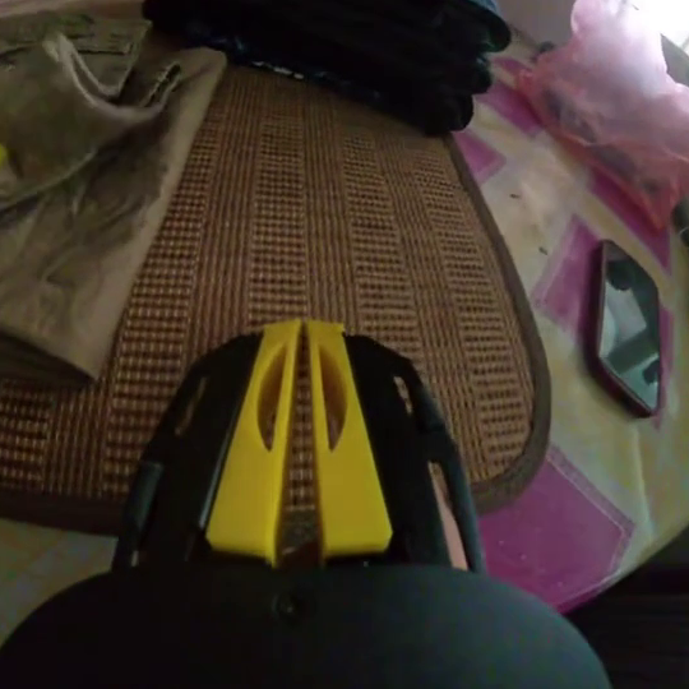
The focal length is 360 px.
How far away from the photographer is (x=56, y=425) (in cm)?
15.4

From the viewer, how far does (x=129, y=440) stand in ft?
0.548

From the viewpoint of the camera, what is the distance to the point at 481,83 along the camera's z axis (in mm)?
311

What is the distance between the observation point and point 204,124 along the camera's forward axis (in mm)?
282

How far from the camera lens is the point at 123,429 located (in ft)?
0.552

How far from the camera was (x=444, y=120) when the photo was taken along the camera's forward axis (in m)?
0.356

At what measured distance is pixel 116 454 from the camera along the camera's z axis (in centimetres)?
16.2

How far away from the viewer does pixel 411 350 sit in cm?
24.8

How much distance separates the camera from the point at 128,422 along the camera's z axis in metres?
0.171
